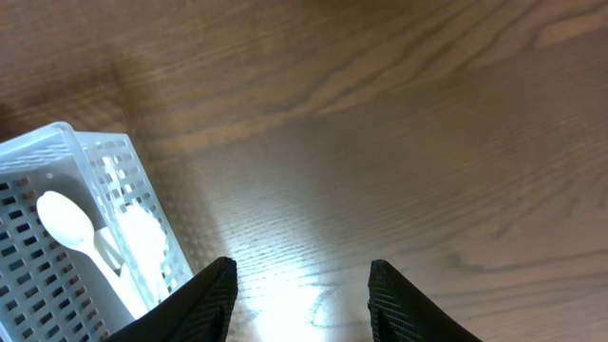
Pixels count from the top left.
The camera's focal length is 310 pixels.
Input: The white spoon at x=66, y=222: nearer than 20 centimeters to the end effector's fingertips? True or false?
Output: False
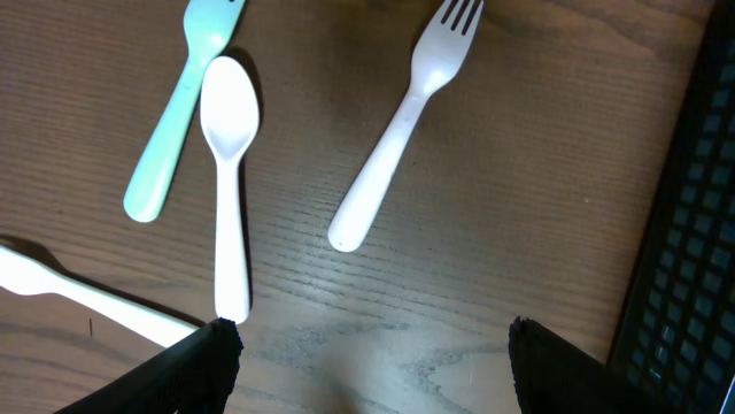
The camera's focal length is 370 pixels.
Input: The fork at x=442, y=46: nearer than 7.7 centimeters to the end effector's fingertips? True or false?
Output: False
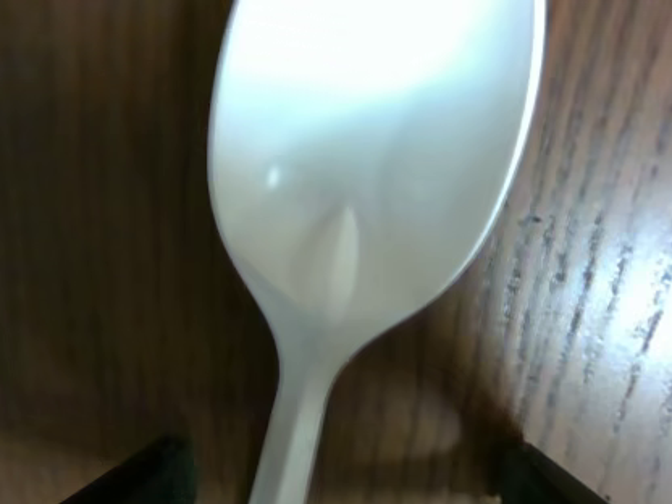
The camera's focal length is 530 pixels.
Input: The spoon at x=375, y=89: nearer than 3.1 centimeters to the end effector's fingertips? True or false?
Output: False
